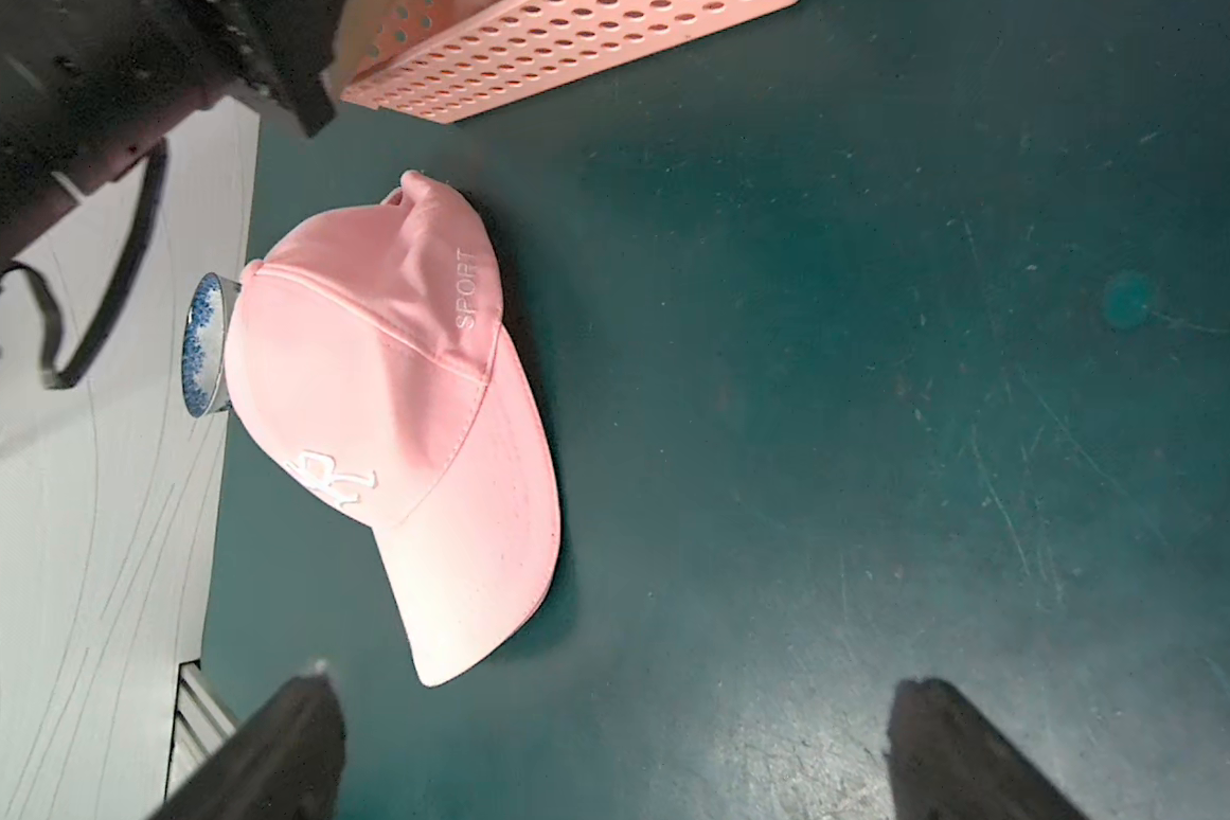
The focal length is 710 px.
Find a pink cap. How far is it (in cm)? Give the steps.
Location: (376, 378)
Endpoints: (296, 228), (546, 588)
Size in pixels = sqrt((546 - 296)^2 + (588 - 228)^2) = 438 px
True size ≈ 21.3 cm
Distance from the camera = focal length * true size / size in pixels = 710 * 21.3 / 438 = 34.5 cm
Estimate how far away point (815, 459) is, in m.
0.263
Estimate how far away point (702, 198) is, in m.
0.317
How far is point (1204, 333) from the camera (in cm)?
19.0
